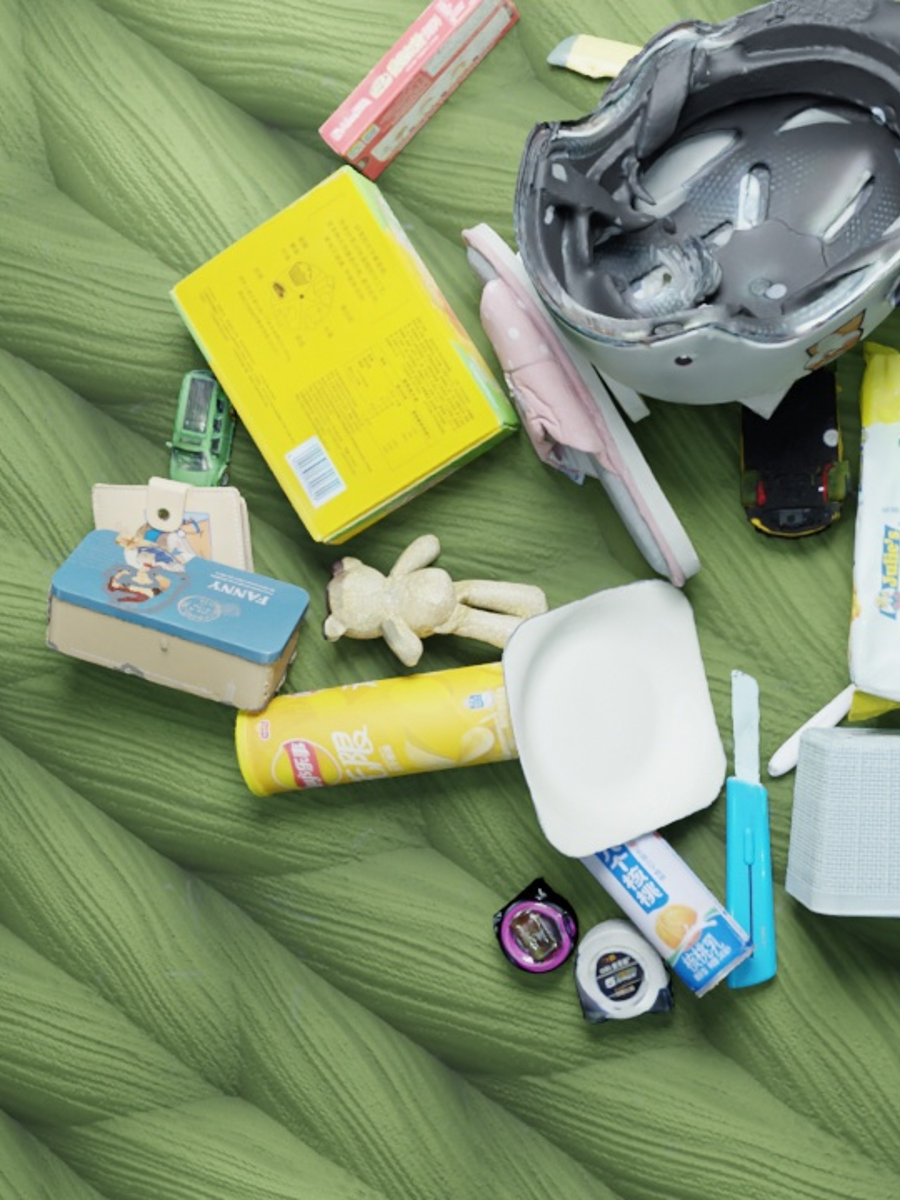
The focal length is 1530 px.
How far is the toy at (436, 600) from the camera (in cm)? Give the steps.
Opposite edges: (323, 634), (540, 588)
True span parallel to the image plane ≈ 15.4 cm
Apparent span = √((540 − 323)² + (634 − 588)²) = 222 px
Depth = focal length × true span ÷ apparent span = 1530 × 15.4 ÷ 222 = 106.1 cm
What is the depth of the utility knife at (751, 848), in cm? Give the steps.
Opposite edges: (745, 673), (753, 986)
True span parallel to the image plane ≈ 21.4 cm
Apparent span = √((753 − 745)² + (986 − 673)²) = 313 px
Depth = focal length × true span ÷ apparent span = 1530 × 21.4 ÷ 313 = 104.6 cm
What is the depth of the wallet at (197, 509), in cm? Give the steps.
Opposite edges: (91, 490), (250, 535)
True span parallel to the image plane ≈ 11.9 cm
Apparent span = √((250 − 91)² + (535 − 490)²) = 165 px
Depth = focal length × true span ÷ apparent span = 1530 × 11.9 ÷ 165 = 110.3 cm
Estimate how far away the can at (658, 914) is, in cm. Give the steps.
Opposite edges: (614, 846), (728, 976)
True span parallel to the image plane ≈ 11.7 cm
Apparent span = √((728 − 614)² + (976 − 846)²) = 173 px
Depth = focal length × true span ÷ apparent span = 1530 × 11.7 ÷ 173 = 103.5 cm
